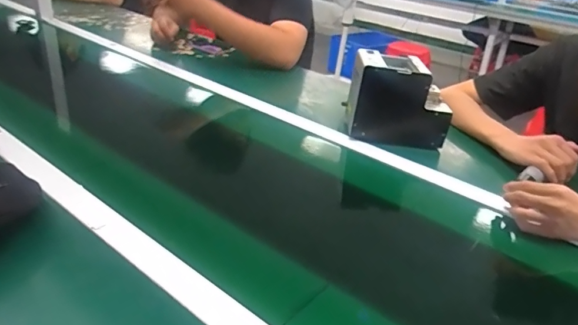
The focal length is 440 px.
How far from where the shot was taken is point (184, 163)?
1.618 m

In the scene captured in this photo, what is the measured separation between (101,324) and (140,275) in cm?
6.0

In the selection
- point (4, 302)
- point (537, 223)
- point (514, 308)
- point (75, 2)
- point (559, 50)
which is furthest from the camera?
point (75, 2)

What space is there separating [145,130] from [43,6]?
0.551 m

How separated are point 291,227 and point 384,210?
34.2cm

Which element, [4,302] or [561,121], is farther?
[561,121]

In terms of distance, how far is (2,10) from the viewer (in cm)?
162.1

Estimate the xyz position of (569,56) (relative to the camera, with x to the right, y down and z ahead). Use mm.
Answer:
(598, -226, 929)

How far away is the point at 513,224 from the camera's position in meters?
0.651

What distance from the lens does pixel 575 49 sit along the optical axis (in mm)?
919

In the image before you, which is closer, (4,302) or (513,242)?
(4,302)

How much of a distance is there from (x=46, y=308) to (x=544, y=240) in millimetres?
639

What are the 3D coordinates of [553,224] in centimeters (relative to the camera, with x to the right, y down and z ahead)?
(36.6, 8.5, 60.8)

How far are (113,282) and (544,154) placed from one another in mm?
704

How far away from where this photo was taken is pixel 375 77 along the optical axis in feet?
2.574

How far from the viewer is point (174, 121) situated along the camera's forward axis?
1.238 m

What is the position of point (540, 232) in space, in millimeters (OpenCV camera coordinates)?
(356, 99, 621)

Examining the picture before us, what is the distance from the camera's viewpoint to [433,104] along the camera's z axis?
2.738ft

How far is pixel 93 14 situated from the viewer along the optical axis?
1468 mm

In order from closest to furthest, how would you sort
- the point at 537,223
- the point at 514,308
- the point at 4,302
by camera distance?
the point at 4,302, the point at 537,223, the point at 514,308

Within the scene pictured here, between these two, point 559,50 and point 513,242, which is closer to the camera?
point 513,242

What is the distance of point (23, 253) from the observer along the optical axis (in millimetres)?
470

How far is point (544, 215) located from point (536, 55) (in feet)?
1.672
